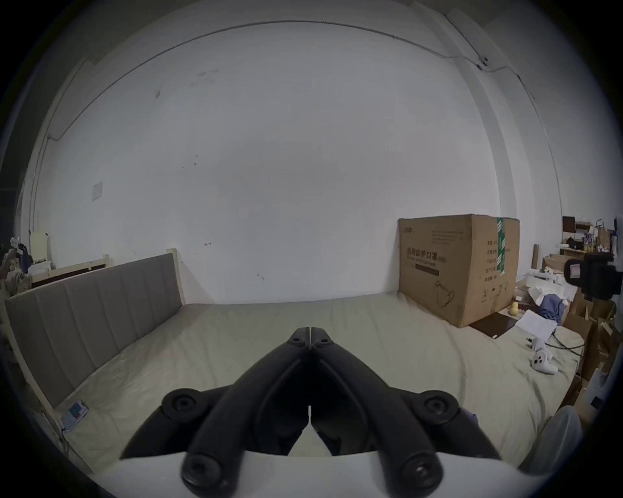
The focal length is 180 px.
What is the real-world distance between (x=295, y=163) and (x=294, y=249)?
53.5cm

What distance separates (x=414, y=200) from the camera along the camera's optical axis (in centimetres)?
115.8

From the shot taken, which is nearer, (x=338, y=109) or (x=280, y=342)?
(x=280, y=342)

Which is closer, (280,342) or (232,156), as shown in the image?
(280,342)

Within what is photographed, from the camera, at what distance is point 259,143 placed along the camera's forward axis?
3.384 feet

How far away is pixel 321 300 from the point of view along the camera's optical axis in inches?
44.06

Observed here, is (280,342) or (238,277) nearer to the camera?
(280,342)

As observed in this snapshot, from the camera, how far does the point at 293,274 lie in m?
1.138

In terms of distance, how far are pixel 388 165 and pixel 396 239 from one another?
0.516 metres

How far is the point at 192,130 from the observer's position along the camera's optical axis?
3.164 ft

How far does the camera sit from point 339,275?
45.91 inches

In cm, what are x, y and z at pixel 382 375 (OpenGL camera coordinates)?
(21.1, -38.0, -44.5)

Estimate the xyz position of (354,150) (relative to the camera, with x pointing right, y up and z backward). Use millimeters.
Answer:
(284, 654, -1088)

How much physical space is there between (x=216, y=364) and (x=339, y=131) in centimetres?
141.7

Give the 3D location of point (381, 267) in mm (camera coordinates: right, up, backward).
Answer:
(473, -121, -1188)

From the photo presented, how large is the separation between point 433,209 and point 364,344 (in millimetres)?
1128

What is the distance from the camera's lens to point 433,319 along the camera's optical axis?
2.381ft

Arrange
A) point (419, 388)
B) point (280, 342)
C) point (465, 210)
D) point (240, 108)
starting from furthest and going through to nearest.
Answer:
1. point (465, 210)
2. point (240, 108)
3. point (280, 342)
4. point (419, 388)

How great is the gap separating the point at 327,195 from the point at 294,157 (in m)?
0.319

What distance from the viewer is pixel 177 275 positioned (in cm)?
103.6

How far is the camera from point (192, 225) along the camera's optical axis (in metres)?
1.045

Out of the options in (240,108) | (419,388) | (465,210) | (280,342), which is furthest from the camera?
(465,210)

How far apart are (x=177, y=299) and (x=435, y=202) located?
1961mm
